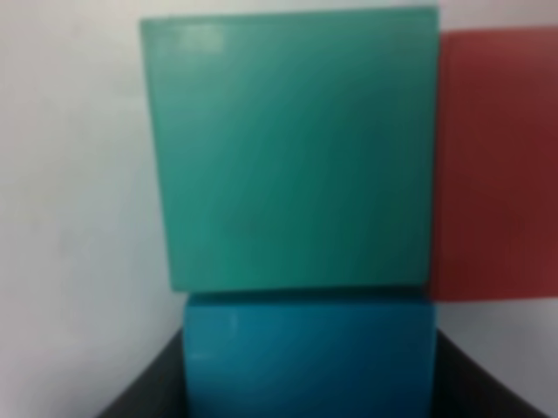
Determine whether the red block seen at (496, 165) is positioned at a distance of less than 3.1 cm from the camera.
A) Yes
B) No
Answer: B
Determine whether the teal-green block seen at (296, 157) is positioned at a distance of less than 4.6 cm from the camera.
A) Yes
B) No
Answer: B
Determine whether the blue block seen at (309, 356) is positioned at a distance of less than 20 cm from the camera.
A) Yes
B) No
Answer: A
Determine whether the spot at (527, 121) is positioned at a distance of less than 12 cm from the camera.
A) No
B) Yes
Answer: B
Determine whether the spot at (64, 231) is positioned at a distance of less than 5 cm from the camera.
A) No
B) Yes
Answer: A
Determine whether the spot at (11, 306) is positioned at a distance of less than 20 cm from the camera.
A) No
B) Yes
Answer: B
